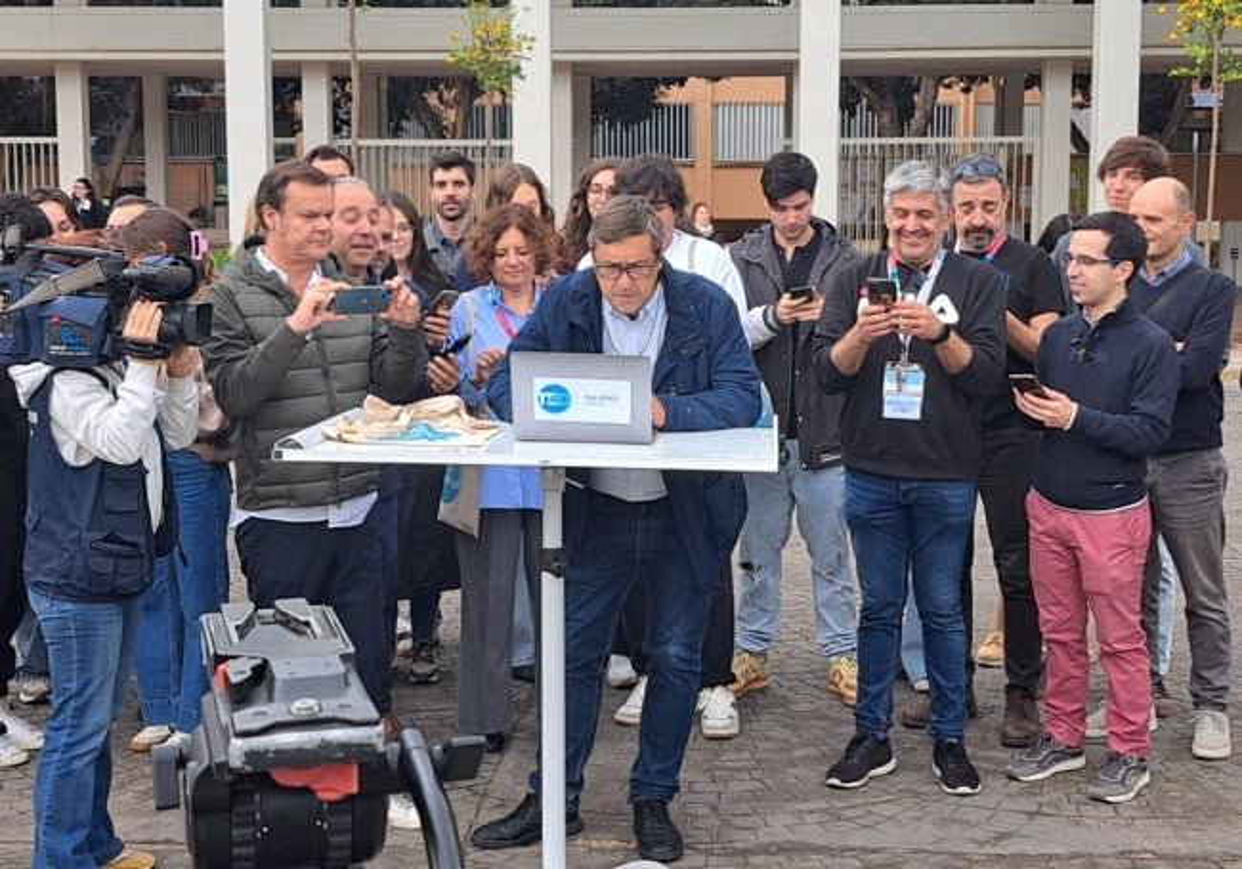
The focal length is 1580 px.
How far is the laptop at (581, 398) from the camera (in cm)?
387.1
